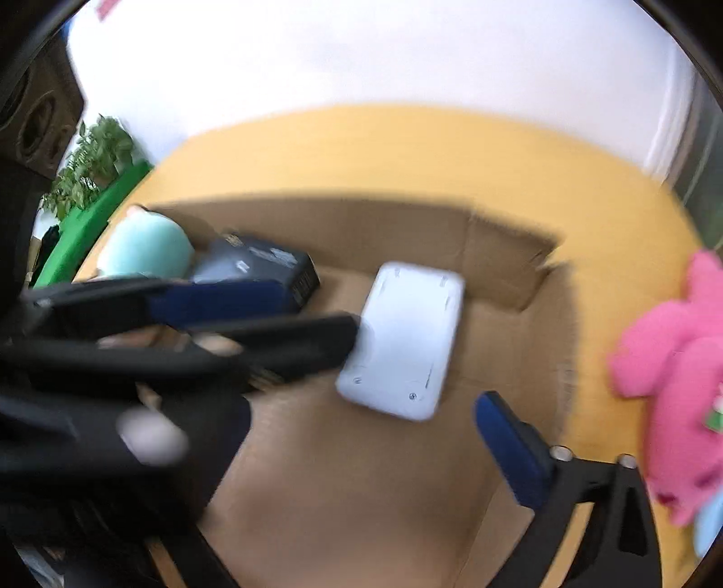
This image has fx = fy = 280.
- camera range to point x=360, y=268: 235 millimetres
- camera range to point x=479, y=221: 159 millimetres
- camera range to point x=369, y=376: 173 millimetres
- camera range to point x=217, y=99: 518 millimetres
